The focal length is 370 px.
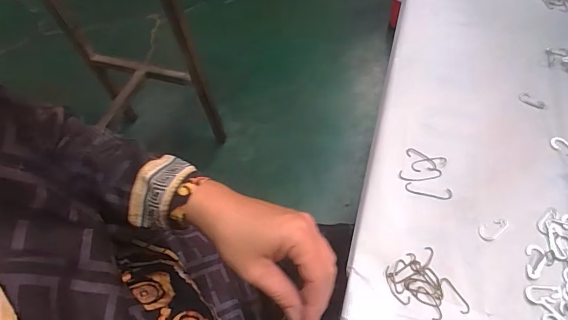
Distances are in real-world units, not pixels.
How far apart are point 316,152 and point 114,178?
3.759 ft

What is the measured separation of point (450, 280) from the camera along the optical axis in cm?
36.5

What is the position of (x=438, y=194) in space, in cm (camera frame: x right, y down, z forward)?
(18.2, 4.0, 41.3)

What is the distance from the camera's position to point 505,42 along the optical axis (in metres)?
0.541

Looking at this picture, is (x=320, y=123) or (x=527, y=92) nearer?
(x=527, y=92)

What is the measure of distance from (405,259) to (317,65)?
147.1cm

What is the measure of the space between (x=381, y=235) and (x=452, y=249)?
0.078m

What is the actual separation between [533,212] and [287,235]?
0.297 m

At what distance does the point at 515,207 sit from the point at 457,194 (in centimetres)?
6.6

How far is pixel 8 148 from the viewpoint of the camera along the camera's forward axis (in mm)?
223

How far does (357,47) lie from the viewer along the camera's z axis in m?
1.690

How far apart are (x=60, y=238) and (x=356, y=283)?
0.254 meters

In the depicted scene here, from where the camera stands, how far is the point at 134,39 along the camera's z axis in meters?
1.830

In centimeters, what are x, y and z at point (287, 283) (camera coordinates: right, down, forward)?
(0.5, 9.8, 30.6)

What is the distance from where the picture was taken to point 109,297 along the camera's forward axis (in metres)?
0.267

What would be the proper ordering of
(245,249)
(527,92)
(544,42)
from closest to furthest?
(245,249)
(527,92)
(544,42)

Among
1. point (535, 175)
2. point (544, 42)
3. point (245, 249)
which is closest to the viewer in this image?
point (245, 249)

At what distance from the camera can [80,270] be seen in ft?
0.841

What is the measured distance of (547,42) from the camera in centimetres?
53.4

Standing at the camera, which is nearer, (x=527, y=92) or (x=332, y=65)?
(x=527, y=92)

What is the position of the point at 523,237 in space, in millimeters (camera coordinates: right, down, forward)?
(263, 85, 379)

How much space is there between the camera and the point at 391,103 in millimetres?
484

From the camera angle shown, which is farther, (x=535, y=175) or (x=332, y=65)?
(x=332, y=65)
